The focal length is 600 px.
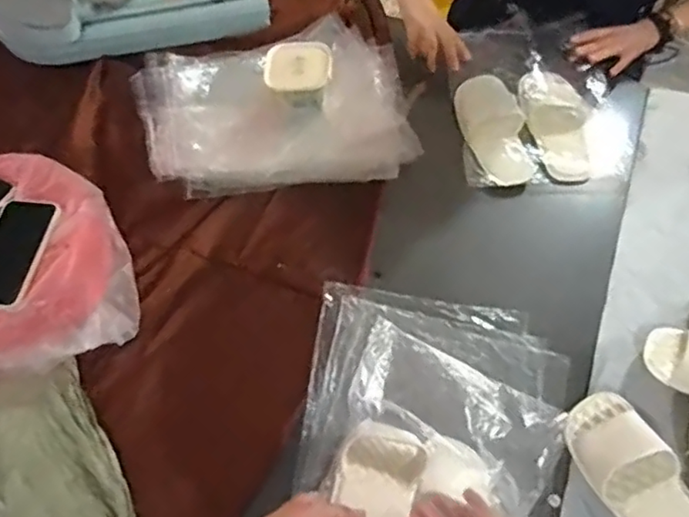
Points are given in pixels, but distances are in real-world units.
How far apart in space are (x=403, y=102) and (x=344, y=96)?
0.101 m

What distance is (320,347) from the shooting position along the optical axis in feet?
2.665

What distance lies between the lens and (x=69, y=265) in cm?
75.3

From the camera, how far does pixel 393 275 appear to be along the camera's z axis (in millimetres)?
886

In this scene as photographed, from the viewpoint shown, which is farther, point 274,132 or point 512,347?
point 274,132

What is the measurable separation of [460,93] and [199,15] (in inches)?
19.20

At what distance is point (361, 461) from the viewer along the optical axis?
2.188 ft

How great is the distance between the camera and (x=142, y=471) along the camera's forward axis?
2.647 feet

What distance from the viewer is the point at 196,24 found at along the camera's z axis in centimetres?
107.3

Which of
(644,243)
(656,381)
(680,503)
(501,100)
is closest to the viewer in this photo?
(680,503)

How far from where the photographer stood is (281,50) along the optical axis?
3.274ft

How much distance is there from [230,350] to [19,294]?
0.287 m

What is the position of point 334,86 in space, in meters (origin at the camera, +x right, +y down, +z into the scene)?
(-0.017, -0.289, 1.004)

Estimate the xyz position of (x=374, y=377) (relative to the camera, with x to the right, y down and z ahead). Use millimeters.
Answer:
(37, 153, 772)

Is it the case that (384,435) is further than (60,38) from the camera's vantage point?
No

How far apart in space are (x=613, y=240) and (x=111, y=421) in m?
0.771

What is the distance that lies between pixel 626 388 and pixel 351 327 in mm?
374

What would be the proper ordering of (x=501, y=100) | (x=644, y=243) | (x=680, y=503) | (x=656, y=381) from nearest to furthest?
(x=680, y=503)
(x=656, y=381)
(x=644, y=243)
(x=501, y=100)

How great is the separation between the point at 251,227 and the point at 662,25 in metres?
0.800

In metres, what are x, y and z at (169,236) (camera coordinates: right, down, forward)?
(-0.270, -0.033, 0.910)

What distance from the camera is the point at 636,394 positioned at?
0.802 m

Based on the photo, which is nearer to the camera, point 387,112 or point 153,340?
point 153,340

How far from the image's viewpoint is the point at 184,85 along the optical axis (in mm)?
1014
